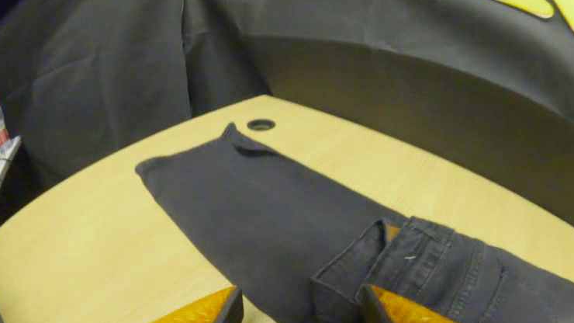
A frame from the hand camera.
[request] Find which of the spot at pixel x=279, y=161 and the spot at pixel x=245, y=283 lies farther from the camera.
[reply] spot at pixel x=279, y=161
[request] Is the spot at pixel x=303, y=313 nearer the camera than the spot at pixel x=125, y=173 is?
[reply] yep
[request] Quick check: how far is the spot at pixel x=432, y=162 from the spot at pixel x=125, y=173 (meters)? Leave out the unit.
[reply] 0.525
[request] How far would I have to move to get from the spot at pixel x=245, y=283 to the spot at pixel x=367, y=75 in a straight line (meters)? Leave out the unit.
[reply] 0.447
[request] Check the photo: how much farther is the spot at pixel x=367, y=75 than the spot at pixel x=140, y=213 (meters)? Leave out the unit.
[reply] 0.181
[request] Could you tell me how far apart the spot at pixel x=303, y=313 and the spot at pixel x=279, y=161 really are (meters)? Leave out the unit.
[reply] 0.233
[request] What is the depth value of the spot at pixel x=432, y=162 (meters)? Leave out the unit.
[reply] 0.398
